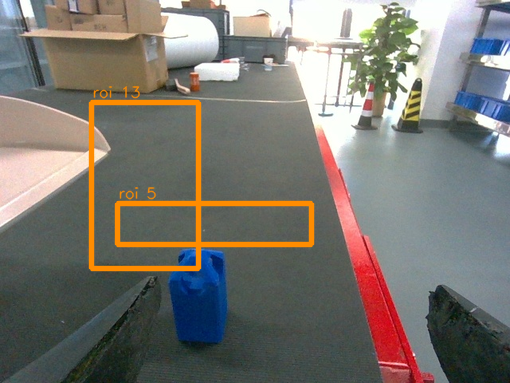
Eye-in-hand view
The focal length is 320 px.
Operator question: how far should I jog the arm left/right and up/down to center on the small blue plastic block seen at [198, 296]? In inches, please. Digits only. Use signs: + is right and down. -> [-2.7, 6.0]
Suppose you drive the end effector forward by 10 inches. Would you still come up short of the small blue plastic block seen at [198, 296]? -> no
